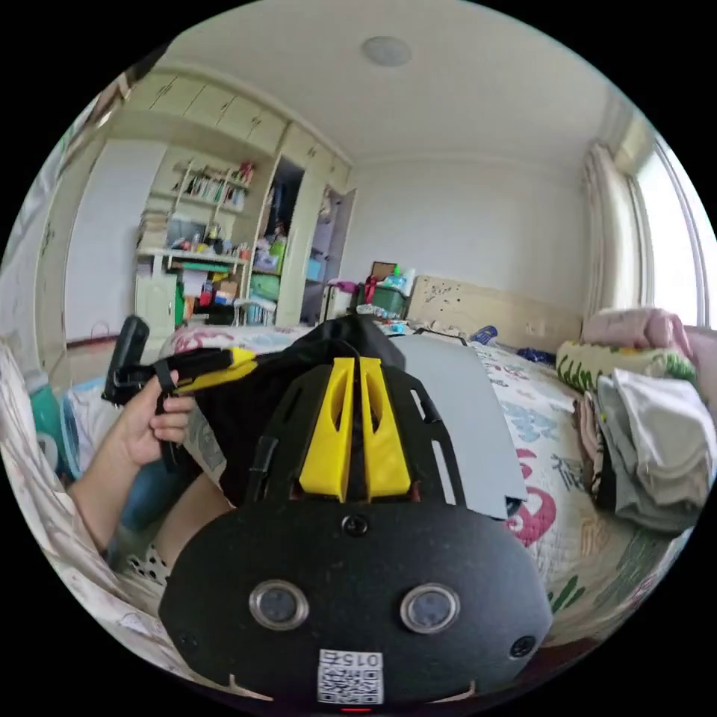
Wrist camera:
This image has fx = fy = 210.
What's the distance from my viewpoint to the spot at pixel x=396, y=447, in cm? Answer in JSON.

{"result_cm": 7.0}

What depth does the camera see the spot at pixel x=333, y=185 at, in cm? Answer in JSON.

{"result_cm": 274.7}

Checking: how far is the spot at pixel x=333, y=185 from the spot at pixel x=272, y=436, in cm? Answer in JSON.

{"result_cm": 399.9}

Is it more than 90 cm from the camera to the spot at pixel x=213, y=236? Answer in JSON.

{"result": true}

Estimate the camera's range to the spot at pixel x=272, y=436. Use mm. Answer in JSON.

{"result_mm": 72}

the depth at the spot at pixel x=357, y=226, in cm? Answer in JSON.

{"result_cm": 297.8}

